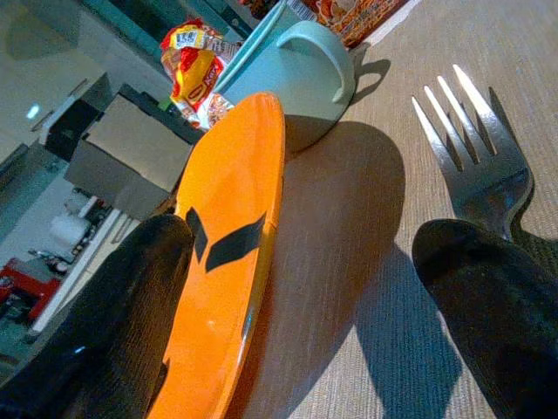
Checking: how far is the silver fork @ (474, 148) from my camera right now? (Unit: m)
approx. 0.131 metres

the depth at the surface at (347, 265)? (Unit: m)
approx. 0.152 metres

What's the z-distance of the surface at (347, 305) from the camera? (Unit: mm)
approx. 138 millimetres

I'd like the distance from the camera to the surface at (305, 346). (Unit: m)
approx. 0.142 metres

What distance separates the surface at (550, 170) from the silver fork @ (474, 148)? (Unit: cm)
approx. 3.0 centimetres

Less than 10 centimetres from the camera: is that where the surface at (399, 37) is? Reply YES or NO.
NO

